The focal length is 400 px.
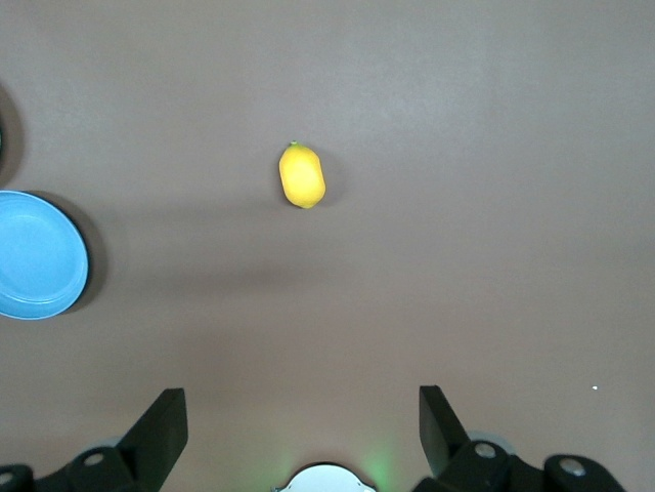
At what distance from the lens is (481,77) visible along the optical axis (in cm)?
54.7

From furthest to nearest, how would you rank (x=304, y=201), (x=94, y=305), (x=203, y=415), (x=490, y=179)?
(x=203, y=415), (x=94, y=305), (x=490, y=179), (x=304, y=201)

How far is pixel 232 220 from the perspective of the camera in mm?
596

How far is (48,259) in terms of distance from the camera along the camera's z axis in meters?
0.598

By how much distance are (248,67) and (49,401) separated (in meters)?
0.642

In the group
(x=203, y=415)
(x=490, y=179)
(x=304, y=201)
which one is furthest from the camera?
(x=203, y=415)

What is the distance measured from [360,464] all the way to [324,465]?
0.213 ft

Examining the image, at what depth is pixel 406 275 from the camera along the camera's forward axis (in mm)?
619

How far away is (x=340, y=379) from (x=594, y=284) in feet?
1.434

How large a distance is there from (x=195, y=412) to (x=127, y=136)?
0.461 meters

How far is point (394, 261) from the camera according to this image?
0.613 meters

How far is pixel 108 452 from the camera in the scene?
106 millimetres

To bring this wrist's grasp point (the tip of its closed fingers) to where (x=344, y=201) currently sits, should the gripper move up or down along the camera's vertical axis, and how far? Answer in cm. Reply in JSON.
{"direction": "up", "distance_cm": 12.8}

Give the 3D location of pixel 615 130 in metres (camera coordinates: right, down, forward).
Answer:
(0.413, -0.169, 0.566)

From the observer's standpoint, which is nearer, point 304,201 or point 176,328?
point 304,201

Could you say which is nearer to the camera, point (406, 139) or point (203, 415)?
point (406, 139)

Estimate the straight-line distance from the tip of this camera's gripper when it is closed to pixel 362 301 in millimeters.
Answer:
471

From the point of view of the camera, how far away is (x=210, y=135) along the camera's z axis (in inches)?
22.26

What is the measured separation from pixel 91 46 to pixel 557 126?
660mm

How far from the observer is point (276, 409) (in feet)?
2.224

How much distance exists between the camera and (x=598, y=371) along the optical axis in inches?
26.17

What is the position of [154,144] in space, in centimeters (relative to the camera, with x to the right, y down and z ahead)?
(-25.4, -14.9, 56.8)

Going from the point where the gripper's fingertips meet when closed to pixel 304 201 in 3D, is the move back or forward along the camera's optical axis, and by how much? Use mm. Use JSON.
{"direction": "forward", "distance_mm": 378}

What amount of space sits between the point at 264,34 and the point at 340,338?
0.463m

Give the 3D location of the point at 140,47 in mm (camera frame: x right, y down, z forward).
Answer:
(-259, -273, 536)

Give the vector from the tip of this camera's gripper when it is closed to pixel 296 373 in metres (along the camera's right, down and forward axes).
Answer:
(-0.045, 0.150, 0.497)
